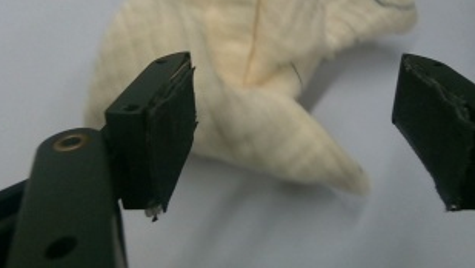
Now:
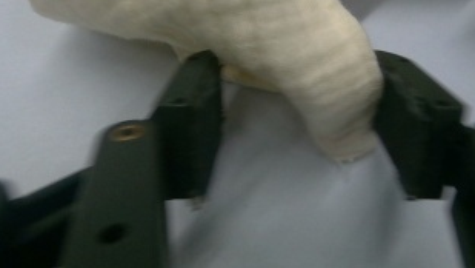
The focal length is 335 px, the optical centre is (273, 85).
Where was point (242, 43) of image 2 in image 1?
[241, 147]
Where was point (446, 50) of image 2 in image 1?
[386, 111]
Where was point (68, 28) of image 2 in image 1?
hidden
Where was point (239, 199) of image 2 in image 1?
[250, 248]
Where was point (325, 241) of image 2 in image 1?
out of view
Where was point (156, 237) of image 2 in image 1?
on the gripper
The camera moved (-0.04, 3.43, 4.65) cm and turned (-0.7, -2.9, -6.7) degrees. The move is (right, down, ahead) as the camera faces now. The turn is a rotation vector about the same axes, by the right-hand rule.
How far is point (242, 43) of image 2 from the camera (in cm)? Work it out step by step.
Match in image 1: (241, 147)
Lens distortion: small
Without the rotation = (241, 147) rotated by (0.7, 2.9, 6.7) degrees = (251, 139)
Shift in y = 139 - 43 = 96 px
Pixels from centre = 139 - 85 = 54 px
Depth = (focal length * move down - pixels from centre * move ahead) / shift = (335 * 3.43 - 54 * 4.65) / 96 = (1149.05 - 251.1) / 96 = 897.95 / 96 = 9.4 cm
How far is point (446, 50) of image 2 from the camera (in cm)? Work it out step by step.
Match in image 1: (386, 111)
Lens distortion: small
Without the rotation = (386, 111) rotated by (0.7, 2.9, 6.7) degrees = (401, 122)
Shift in y = 122 - 50 = 72 px
Pixels from centre = 122 - 85 = 37 px
Depth = (focal length * move down - pixels from centre * move ahead) / shift = (335 * 3.43 - 37 * 4.65) / 72 = (1149.05 - 172.05) / 72 = 977 / 72 = 13.6 cm
